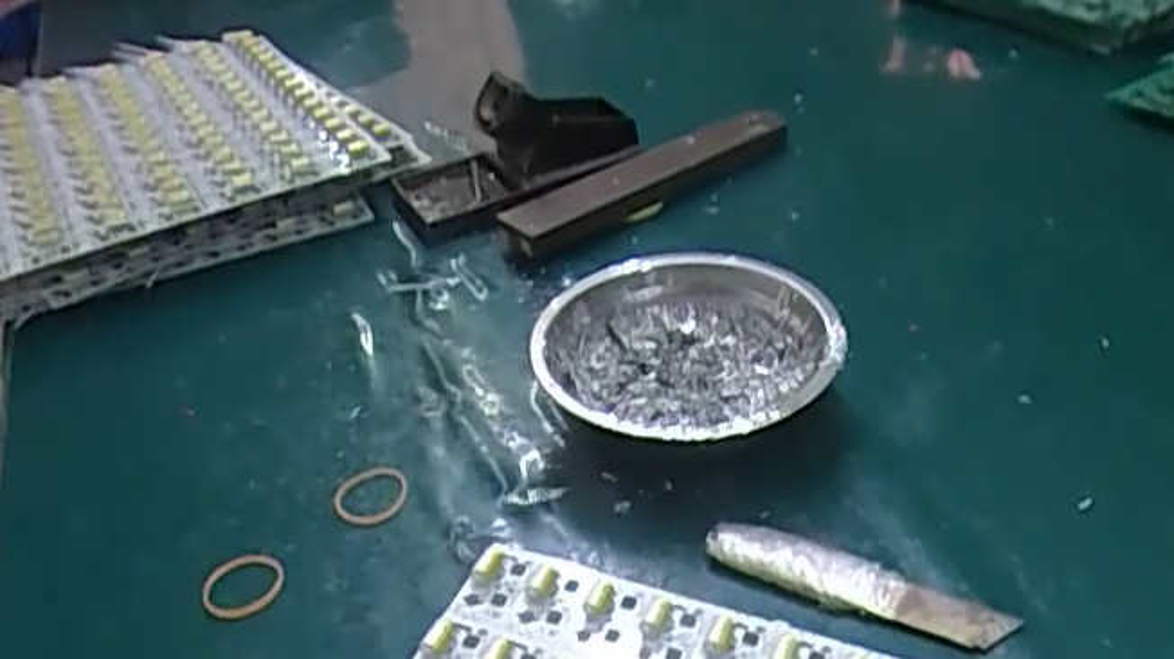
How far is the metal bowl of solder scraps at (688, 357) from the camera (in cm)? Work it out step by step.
Opposite edges: (529, 345), (847, 345)
Real size across the line of sight ≈ 13.6 cm
Size in the image = 847 - 529 = 318 px
Focal length ≈ 1030 px
Distance from the camera = focal length * real size / size in the image = 1030 * 13.6 / 318 = 44.1 cm
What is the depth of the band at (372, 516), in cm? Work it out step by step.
Opposite edges: (332, 496), (407, 496)
Real size across the line of sight ≈ 3.1 cm
Size in the image = 407 - 332 = 75 px
Distance from the camera = focal length * real size / size in the image = 1030 * 3.1 / 75 = 42.6 cm
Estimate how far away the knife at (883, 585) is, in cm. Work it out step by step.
Opposite edges: (706, 535), (1005, 638)
Real size across the line of sight ≈ 11.0 cm
Size in the image = sqrt((1005 - 706)^2 + (638 - 535)^2) = 316 px
Distance from the camera = focal length * real size / size in the image = 1030 * 11.0 / 316 = 35.9 cm
